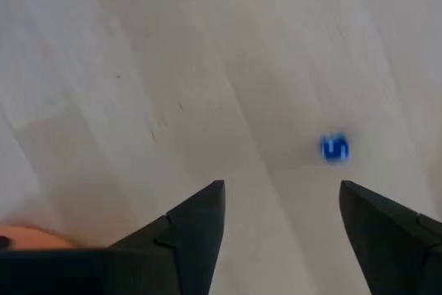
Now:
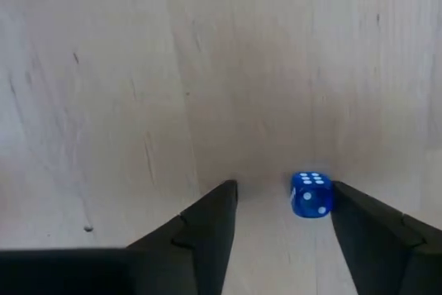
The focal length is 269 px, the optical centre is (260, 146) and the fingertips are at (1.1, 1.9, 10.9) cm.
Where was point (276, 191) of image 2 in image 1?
[312, 152]
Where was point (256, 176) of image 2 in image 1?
[297, 144]
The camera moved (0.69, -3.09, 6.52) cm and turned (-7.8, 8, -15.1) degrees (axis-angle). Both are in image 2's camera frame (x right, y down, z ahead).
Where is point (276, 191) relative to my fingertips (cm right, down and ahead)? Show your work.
Match in image 1: (312, 152)
Lens distortion: small
Without the rotation = (312, 152) rotated by (7.8, -8, 15.1) degrees = (276, 124)
Shift in y = 124 - 191 = -67 px
Pixels from centre = 124 - 146 = -22 px
Depth = (focal length * move down - pixels from centre * move ahead) / shift = (269 * (-3.09) - (-22) * 6.52) / (-67) = (-831.21 - (-143.44)) / (-67) = -687.77 / (-67) = 10.3 cm
Right of the camera = (x - centre x) * depth / focal length = (276 - 260) * 10.3 / 269 = 0.6 cm
Down from the camera = (y - centre y) * depth / focal length = (191 - 146) * 10.3 / 269 = 1.7 cm
From the fingertips = (right, down, depth) - fingertips = (0.6, 1.7, 10.3) - (1.1, 1.9, 10.9) = (-0.5, -0.2, -0.6) cm
Between the fingers? yes
